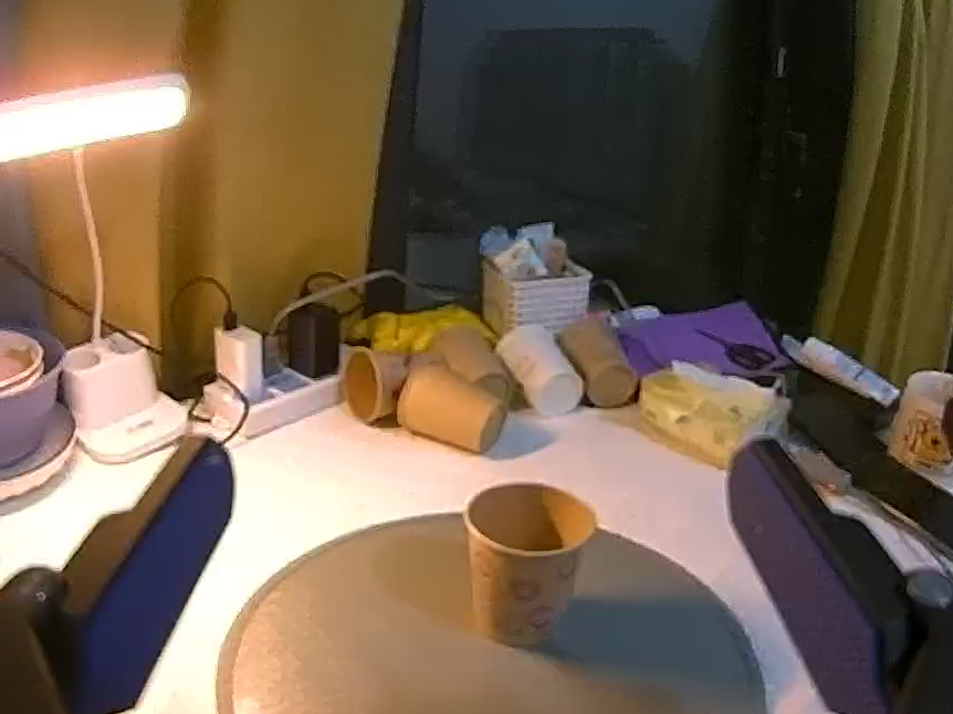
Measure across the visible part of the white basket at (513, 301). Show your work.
Physical span ≈ 12.0 cm
Edge pixels: (482, 296), (588, 300)
Apparent span = sqrt((588 - 482)^2 + (300 - 296)^2) = 106 px
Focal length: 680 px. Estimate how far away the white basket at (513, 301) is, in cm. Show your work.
Distance from the camera = focal length * physical span / apparent span = 680 * 12.0 / 106 = 77.0 cm
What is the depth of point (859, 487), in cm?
51.2
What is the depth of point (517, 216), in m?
0.967
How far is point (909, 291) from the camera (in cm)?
110.0
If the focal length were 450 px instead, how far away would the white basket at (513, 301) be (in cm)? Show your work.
Distance from the camera = focal length * physical span / apparent span = 450 * 12.0 / 106 = 50.9 cm
